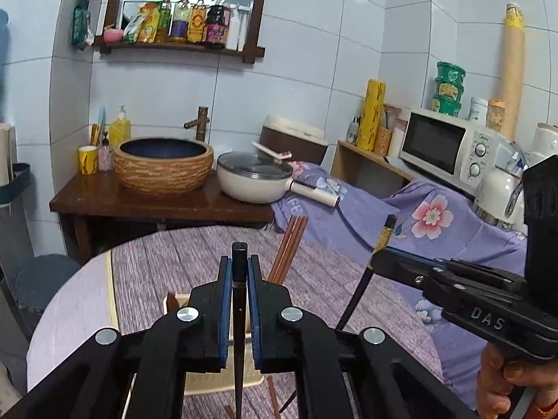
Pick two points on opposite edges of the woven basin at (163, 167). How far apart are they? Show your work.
Actual span ≈ 35.6 cm
Edge pixels: (112, 166), (212, 166)
Span in the image = 212 − 112 = 100 px
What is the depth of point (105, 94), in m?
1.050
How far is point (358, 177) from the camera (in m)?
1.416
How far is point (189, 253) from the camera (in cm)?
62.5
